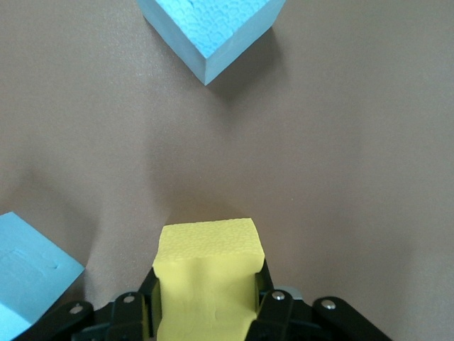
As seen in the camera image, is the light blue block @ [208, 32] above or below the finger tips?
In the camera image, the light blue block @ [208, 32] is above the finger tips.
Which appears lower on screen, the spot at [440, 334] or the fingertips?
In the picture, the spot at [440, 334] appears lower than the fingertips.
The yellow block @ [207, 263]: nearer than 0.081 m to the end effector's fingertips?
Yes.
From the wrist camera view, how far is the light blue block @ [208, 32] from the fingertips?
The gap from the gripper tips to the light blue block @ [208, 32] is around 12.9 cm.
